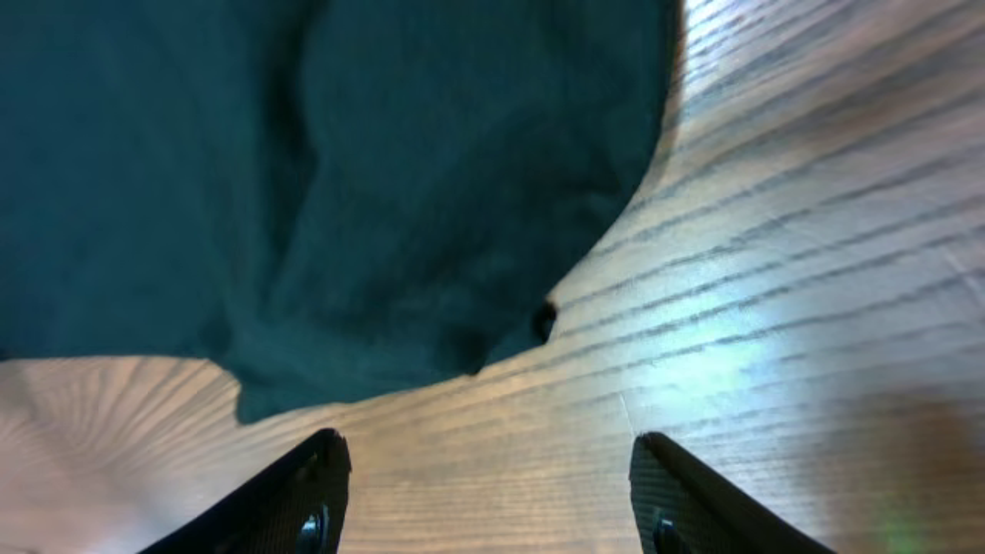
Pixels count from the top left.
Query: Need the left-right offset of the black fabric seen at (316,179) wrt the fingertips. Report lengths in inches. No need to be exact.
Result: Estimate: 2 inches left.
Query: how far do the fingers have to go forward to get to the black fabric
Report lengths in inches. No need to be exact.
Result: About 4 inches, forward only.
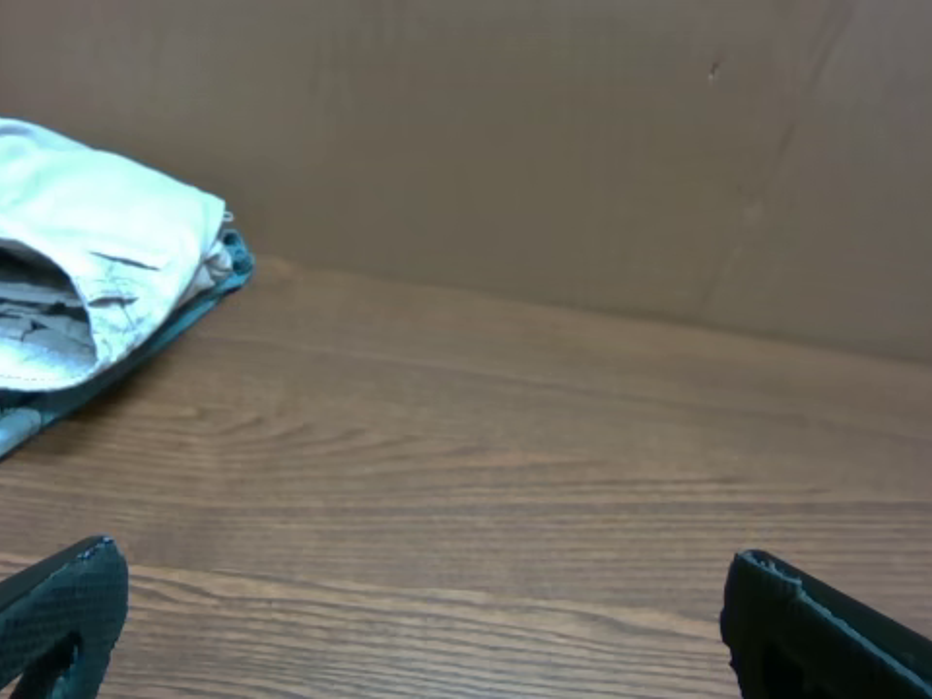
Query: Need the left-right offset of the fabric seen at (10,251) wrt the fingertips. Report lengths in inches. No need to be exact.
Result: Estimate: 8 inches left.
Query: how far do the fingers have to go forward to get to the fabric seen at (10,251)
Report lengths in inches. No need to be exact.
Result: About 9 inches, forward only.
